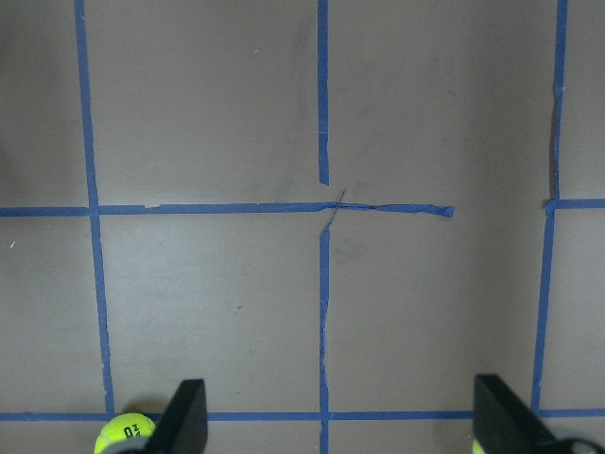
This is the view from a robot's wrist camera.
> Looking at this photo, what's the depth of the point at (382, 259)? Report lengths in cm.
It's 46.7 cm away.
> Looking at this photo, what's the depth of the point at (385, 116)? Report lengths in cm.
It's 44.7 cm away.
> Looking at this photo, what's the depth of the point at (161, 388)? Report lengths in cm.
It's 48.8 cm away.
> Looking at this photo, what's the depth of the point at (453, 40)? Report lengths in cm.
It's 43.6 cm away.
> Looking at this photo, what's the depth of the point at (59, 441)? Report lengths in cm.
It's 49.8 cm away.
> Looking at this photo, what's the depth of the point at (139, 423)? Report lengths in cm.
It's 45.6 cm away.
